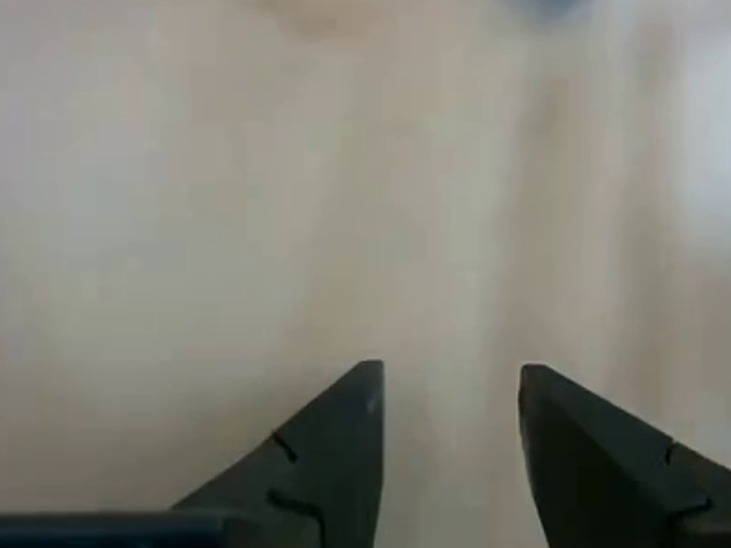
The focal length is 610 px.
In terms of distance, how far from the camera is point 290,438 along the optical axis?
7.4cm

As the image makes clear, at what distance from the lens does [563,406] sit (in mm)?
84

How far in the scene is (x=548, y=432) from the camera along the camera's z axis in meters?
0.088

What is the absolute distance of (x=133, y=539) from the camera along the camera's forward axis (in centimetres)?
3.5

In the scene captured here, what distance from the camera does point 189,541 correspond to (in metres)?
0.035

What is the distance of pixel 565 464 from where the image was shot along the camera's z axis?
0.082 metres

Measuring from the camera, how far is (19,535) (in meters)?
0.036
